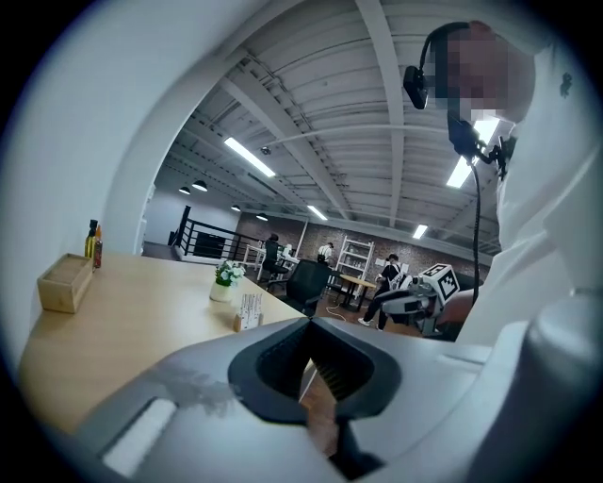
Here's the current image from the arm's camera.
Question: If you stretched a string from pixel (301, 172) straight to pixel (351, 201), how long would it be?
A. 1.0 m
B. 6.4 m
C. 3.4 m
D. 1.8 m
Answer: D.

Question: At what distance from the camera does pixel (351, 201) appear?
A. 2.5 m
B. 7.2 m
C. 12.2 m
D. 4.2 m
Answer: D.

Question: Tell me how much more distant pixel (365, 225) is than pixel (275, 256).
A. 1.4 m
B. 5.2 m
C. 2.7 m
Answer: A.

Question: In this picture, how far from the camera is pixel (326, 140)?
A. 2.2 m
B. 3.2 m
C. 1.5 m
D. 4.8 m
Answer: A.

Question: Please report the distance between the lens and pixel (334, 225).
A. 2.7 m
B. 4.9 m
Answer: B.

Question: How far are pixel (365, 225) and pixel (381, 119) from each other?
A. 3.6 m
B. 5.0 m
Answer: A.

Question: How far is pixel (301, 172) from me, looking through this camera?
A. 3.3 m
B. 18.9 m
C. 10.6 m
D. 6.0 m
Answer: A.

